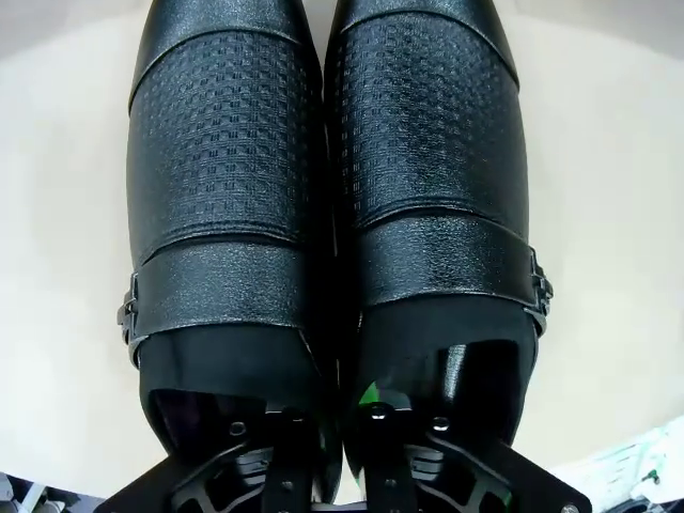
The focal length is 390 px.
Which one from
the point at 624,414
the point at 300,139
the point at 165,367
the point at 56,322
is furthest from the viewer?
the point at 624,414

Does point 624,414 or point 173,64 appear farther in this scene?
point 624,414

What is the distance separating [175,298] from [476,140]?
0.338 feet

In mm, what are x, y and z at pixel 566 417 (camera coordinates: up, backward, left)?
(-114, -236, -166)

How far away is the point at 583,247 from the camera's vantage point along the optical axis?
0.196 meters

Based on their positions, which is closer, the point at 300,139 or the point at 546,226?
the point at 300,139

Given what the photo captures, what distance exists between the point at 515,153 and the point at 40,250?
0.238 meters

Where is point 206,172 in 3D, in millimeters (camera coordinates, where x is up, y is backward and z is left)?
(27, -109, 40)

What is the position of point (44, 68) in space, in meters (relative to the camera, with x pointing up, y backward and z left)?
(0.103, -0.143, 0.158)

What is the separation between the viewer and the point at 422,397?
0.355ft

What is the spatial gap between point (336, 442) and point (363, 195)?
0.247 feet

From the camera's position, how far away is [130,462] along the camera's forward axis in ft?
0.716

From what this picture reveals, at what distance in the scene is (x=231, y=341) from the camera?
9.8cm

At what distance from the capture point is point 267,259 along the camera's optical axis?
4.19 inches

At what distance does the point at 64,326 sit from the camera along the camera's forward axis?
0.186m

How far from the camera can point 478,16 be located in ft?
0.394

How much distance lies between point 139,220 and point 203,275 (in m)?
0.037

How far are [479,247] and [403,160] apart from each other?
34 mm

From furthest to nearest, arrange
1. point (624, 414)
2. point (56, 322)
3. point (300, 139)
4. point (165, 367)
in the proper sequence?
point (624, 414), point (56, 322), point (300, 139), point (165, 367)

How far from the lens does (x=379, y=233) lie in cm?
11.1

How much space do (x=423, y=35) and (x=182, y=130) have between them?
3.40 inches

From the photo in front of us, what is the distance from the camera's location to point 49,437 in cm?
21.0

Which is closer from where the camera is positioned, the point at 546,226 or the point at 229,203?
the point at 229,203
